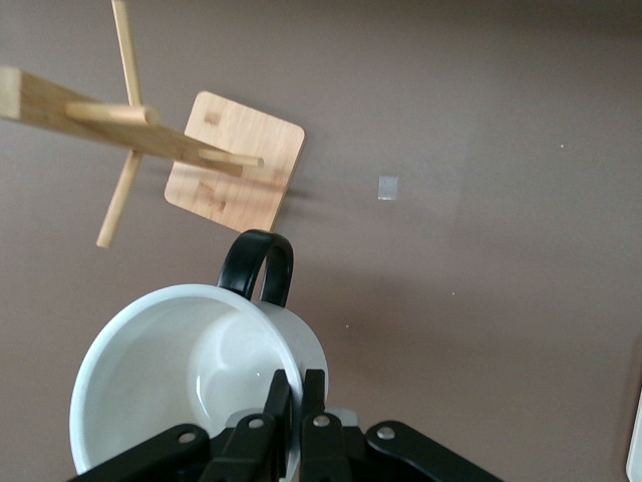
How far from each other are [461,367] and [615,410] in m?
0.192

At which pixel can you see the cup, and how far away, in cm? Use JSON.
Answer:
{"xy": [182, 371], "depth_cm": 19.6}

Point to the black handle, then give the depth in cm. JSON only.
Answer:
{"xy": [257, 262], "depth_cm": 17.2}

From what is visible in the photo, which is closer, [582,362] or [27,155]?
[582,362]

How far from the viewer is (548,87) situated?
0.465 metres

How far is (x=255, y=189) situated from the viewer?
514 mm

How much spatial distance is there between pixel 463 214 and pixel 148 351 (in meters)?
0.413

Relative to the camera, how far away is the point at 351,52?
0.494 meters

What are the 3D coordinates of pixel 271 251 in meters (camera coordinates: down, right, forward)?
(0.003, -0.026, 0.190)

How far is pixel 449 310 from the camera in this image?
50.2cm

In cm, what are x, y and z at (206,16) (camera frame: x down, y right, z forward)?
(-30.6, -15.8, 51.6)

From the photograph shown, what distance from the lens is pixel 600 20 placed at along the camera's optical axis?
452 millimetres

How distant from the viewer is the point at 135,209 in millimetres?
553

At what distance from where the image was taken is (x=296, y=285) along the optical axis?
0.528 metres

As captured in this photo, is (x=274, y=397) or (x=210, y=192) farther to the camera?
(x=210, y=192)

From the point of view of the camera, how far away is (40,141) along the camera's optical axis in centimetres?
56.7

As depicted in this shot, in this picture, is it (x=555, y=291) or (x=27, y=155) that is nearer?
(x=555, y=291)

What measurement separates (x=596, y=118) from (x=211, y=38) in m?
0.497

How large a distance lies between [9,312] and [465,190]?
0.697 metres
